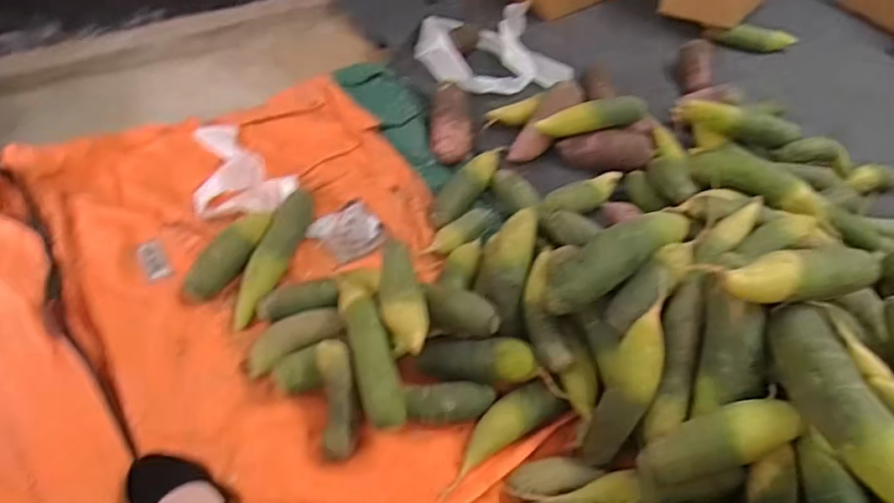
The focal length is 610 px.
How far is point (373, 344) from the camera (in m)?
0.788
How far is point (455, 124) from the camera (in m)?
1.156
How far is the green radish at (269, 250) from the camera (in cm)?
94.0
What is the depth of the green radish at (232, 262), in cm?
94.9
